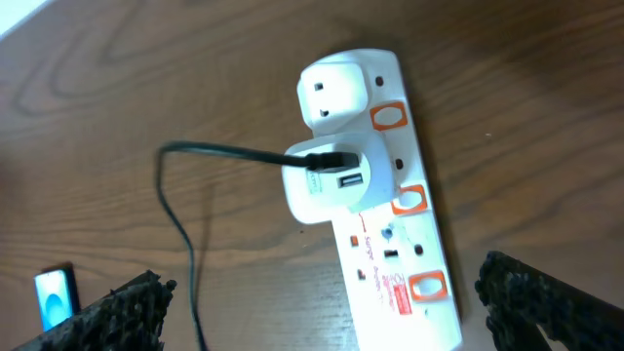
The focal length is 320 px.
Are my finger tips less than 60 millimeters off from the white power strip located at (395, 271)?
No.
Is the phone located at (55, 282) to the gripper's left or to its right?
Should be left.
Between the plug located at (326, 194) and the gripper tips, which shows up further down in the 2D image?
The gripper tips are further down in the 2D image.
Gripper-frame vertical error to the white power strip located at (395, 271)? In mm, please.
It's 67 millimeters down in the gripper's frame.
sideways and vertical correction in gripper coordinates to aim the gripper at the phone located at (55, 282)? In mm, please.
Go 317 millimeters left and 213 millimeters down.
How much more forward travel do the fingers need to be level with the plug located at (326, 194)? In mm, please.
Estimated 90 millimeters.
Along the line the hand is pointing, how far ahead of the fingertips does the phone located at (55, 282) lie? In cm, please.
22.4 centimeters.
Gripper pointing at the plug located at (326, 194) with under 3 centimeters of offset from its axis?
Yes.
